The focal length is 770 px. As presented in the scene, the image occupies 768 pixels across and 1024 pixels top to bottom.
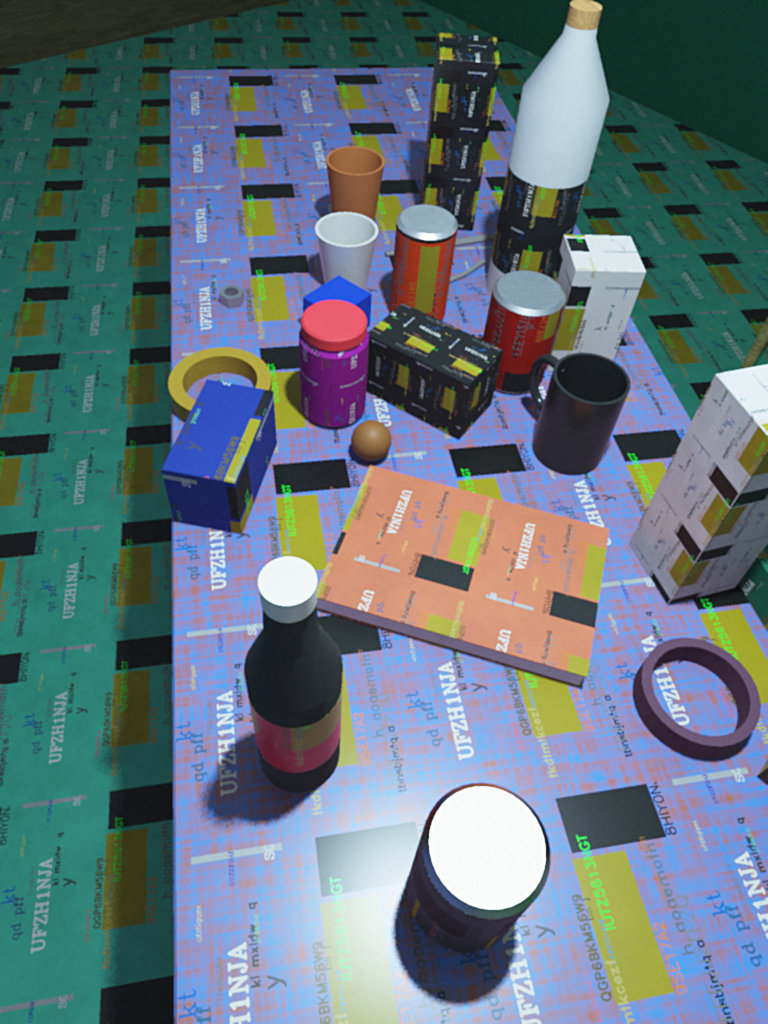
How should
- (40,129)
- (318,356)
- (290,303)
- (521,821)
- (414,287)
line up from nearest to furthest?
(521,821)
(318,356)
(414,287)
(290,303)
(40,129)

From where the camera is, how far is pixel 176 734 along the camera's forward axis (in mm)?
580

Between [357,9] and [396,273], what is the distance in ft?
12.129

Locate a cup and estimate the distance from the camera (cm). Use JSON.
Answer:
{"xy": [355, 186], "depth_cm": 93.7}

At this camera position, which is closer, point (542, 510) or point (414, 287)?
point (542, 510)

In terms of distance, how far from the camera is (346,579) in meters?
0.653

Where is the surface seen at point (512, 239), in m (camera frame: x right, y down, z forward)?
(0.146, -0.309, 0.876)

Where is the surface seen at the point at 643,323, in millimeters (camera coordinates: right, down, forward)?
(789, -573, 2347)

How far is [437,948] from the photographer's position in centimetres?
50.1

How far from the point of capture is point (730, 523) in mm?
593

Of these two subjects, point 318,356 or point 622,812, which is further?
point 318,356

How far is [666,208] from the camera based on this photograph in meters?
2.783

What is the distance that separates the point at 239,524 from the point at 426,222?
1.269 ft

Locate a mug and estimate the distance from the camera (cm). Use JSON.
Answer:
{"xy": [572, 419], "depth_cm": 71.5}

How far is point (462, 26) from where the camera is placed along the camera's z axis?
3755mm

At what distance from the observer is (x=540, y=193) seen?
0.822m

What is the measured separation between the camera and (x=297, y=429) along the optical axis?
0.788m

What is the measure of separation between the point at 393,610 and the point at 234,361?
0.346 meters

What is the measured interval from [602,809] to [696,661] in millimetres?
157
